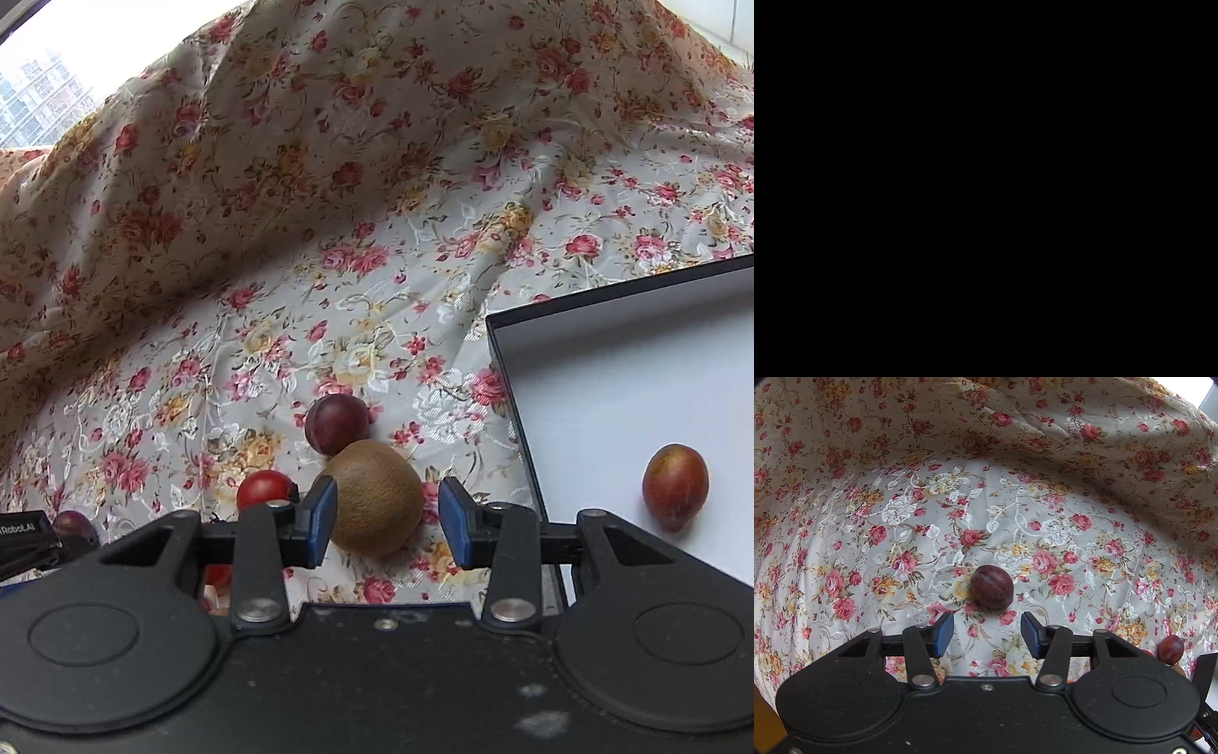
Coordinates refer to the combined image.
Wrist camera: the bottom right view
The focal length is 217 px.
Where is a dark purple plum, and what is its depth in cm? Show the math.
Position in the image: (992, 590)
Edges: (969, 583), (1013, 592)
Span in the image = sqrt((1013 - 969)**2 + (592 - 583)**2) = 45 px
True span ~ 3.9 cm
Depth = focal length * true span / span in the image = 217 * 3.9 / 45 = 18.8 cm
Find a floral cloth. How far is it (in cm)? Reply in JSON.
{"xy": [957, 508], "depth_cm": 23.8}
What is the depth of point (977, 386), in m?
0.192
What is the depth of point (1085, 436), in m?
0.201
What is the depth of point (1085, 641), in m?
0.090
